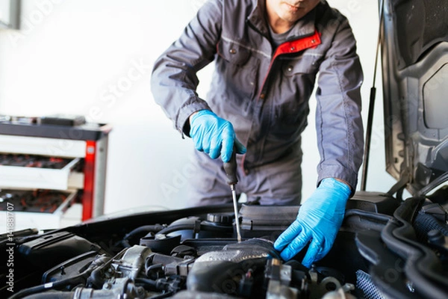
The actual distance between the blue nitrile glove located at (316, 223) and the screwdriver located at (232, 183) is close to 0.2 metres.
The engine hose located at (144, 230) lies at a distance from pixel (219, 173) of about 0.4 metres.
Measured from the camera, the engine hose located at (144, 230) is 1.3 metres away.
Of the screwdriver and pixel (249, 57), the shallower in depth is the screwdriver.
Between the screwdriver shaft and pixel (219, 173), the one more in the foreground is the screwdriver shaft.
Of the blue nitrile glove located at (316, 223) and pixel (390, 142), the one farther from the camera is pixel (390, 142).
